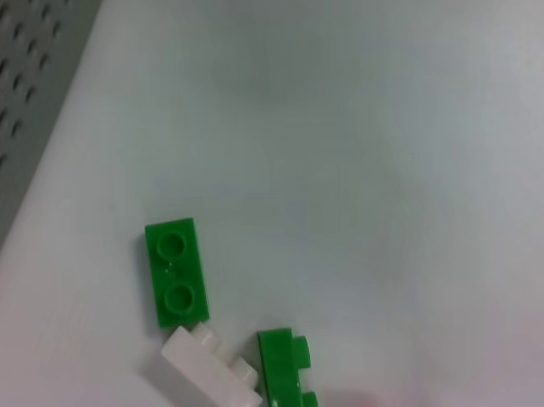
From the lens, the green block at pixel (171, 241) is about 21 cm away.
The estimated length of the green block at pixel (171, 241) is 3 cm.
